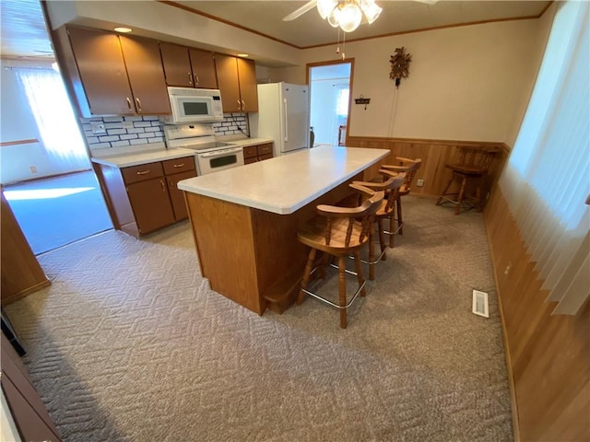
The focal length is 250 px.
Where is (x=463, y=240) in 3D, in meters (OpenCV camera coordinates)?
(1.85, 0.22, 2.71)

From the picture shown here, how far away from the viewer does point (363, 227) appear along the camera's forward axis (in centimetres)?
150

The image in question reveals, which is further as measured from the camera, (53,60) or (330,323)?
(53,60)

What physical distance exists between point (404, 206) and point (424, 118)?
1443 millimetres

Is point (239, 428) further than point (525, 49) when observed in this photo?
No

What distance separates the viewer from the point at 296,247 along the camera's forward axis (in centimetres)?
194

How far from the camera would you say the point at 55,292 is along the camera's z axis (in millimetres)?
2045

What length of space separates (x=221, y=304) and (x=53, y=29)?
3.02m

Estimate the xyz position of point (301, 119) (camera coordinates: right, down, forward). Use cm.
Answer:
(13, -189, 457)

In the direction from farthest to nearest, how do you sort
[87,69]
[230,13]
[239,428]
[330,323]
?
[230,13] → [87,69] → [330,323] → [239,428]

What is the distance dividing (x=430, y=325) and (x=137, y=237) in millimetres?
3060

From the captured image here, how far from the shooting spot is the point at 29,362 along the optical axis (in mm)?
1462

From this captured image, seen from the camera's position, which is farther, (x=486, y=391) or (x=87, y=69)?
(x=87, y=69)

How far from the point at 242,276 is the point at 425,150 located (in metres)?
3.66

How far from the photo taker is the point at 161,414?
3.93 feet

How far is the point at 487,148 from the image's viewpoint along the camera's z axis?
3436 mm

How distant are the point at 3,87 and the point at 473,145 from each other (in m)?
8.37

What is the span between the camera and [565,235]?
1.09m

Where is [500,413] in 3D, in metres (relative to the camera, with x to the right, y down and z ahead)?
(0.98, 0.93, 1.18)

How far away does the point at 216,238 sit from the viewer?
1.72 m

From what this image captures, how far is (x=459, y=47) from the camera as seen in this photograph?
11.0 feet

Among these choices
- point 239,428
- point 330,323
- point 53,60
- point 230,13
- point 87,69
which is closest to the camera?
point 239,428

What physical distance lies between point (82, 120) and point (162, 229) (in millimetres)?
1442
